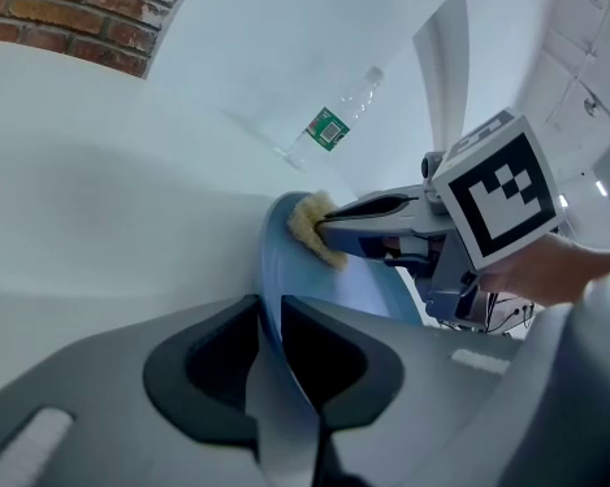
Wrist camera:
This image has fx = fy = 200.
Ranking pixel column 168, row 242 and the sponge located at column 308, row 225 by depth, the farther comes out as the sponge located at column 308, row 225.
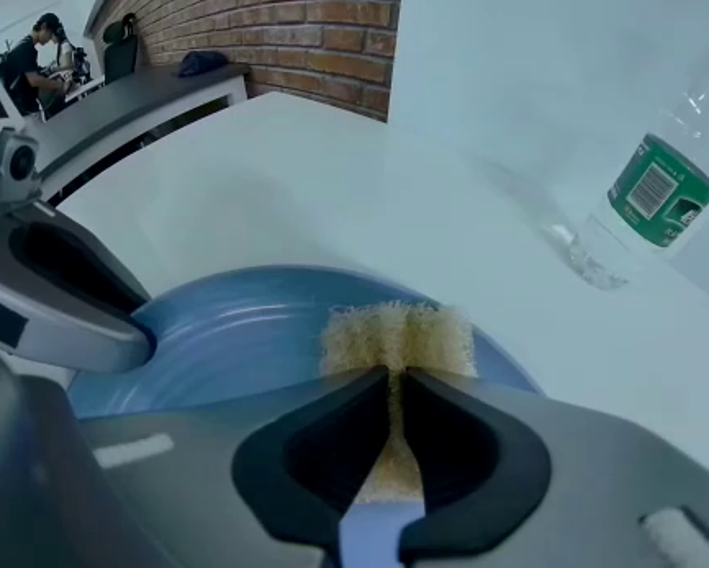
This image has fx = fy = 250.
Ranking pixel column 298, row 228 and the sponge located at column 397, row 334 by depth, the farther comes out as pixel column 298, row 228.
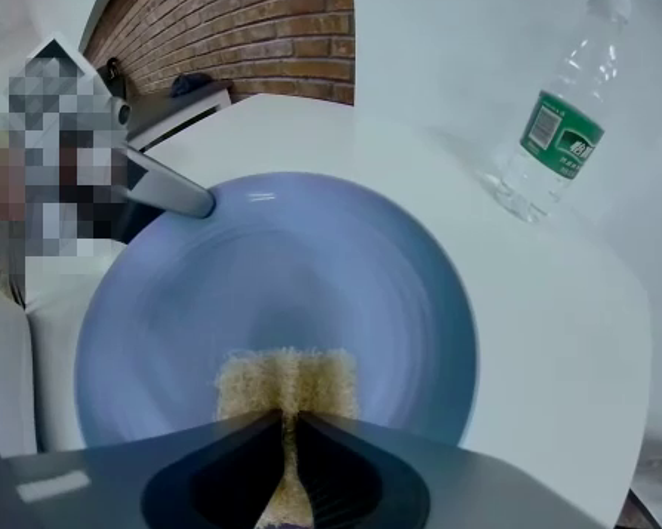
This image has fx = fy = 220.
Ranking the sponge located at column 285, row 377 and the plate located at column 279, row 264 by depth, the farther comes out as the plate.
